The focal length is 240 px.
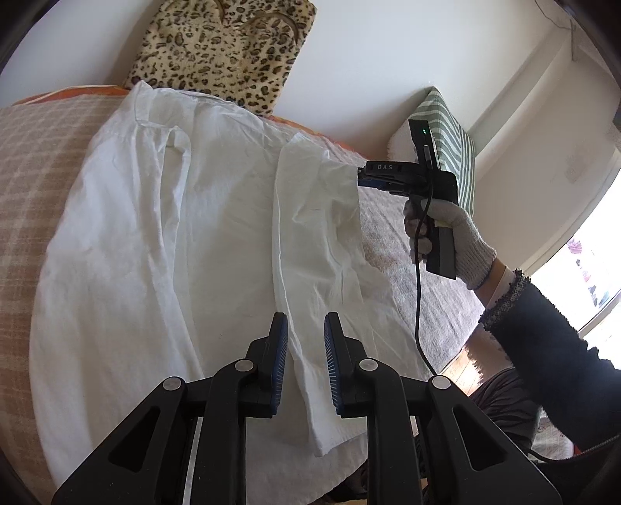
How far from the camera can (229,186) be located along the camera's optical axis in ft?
0.791

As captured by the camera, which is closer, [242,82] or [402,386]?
[402,386]

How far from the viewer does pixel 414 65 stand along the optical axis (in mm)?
567

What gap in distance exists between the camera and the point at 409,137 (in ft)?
2.452

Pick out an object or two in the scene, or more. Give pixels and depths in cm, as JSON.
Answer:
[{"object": "green-and-white striped pillow", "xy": [450, 144], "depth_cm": 75.0}, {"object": "white knitted glove", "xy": [470, 245], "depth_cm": 25.4}]

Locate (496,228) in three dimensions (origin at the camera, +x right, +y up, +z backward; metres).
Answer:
(1.201, 0.182, -1.141)

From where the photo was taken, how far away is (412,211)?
0.290 m

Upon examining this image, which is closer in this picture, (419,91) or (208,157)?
(208,157)

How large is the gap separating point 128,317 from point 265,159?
0.901 feet

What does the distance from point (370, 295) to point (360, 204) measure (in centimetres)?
21.3

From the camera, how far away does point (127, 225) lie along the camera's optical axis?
5.99 inches

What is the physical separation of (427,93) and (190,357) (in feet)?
3.458

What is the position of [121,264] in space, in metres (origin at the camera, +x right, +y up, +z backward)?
(-0.132, -0.005, -0.134)

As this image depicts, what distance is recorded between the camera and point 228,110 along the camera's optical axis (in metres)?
0.378

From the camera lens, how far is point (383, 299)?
269 mm

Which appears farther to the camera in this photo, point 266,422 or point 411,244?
point 411,244

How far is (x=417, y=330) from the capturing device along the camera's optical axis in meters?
0.267

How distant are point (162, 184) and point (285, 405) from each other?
220mm
